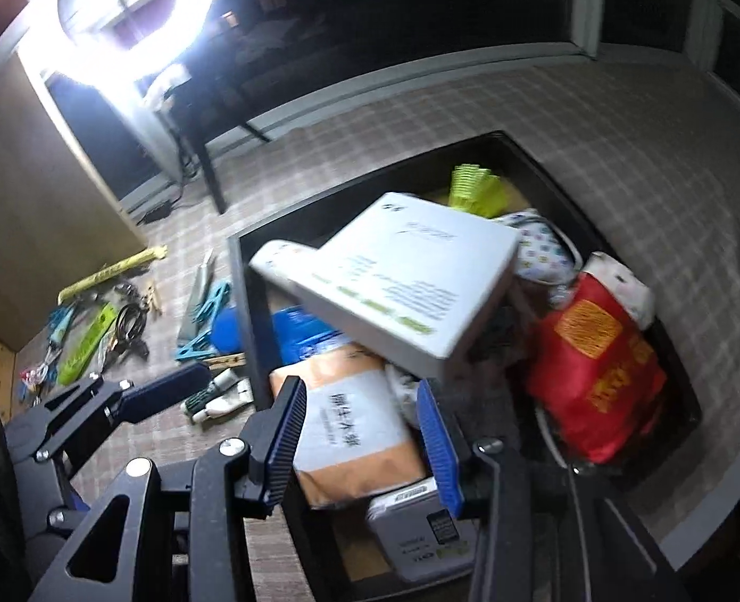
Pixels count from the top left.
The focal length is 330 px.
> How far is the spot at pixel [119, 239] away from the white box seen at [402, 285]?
45.1 cm
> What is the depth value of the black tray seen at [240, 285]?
28.3 cm
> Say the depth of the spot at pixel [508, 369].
22.1 cm
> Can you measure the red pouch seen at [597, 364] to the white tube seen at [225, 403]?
30.0 cm
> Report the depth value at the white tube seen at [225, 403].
27.4 cm
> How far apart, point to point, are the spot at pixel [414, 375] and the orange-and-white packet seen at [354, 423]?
5.1 cm
